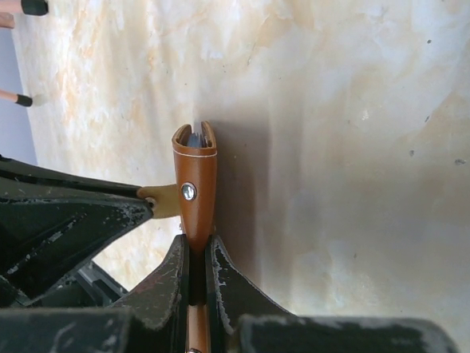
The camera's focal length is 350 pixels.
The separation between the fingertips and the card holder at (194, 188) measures 3.5 cm.
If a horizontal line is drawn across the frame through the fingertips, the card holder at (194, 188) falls above it.
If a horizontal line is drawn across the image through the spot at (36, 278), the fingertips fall above it.
